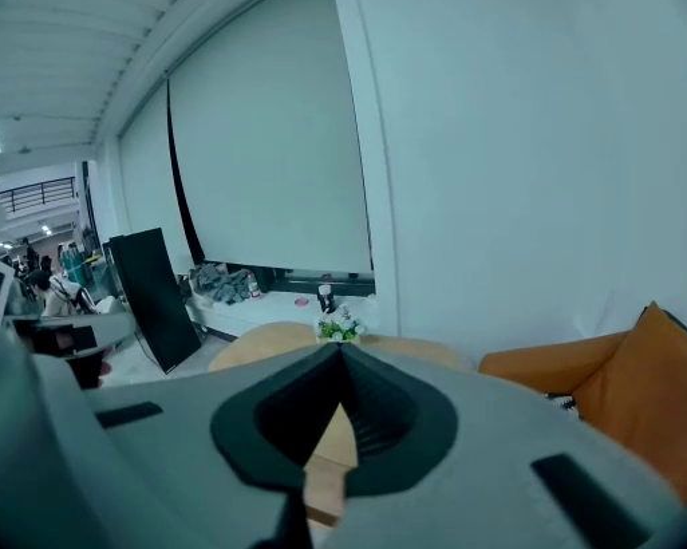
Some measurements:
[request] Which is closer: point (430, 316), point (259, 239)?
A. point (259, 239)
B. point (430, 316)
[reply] B
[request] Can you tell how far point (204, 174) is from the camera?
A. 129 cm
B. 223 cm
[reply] A
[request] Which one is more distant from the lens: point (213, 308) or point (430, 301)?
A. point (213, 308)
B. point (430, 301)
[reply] A
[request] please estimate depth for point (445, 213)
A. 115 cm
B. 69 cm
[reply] B
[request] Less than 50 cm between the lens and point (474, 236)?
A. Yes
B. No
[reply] B
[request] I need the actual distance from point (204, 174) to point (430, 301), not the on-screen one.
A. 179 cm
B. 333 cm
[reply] A
